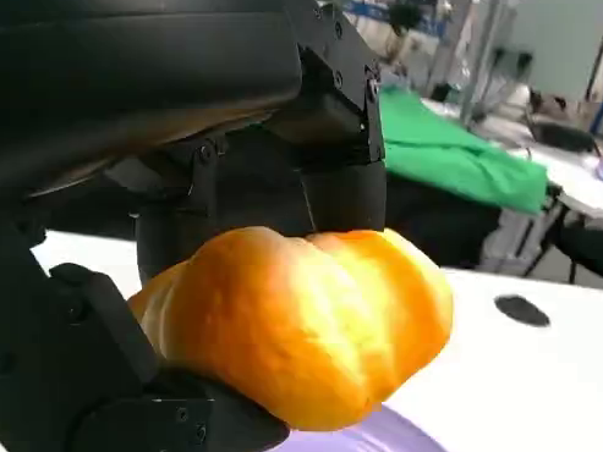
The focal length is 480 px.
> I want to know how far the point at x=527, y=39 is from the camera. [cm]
111.3
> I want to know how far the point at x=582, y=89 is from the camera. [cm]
96.0
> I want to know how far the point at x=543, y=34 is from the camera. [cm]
105.6
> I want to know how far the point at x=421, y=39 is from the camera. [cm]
506.4
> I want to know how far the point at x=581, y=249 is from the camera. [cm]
160.7
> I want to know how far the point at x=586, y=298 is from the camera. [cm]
56.2
